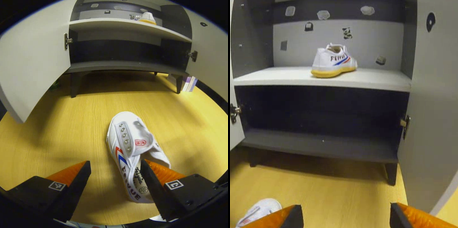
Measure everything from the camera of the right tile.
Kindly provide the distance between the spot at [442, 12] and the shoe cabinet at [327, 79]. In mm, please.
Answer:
282 mm.
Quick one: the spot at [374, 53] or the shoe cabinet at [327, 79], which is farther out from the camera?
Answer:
The spot at [374, 53].
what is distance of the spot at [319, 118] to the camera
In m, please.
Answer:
0.650 m.
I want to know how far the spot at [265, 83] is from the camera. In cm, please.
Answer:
40.6 cm.
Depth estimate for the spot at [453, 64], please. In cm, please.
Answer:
18.4 cm.
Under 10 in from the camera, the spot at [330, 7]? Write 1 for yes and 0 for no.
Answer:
0
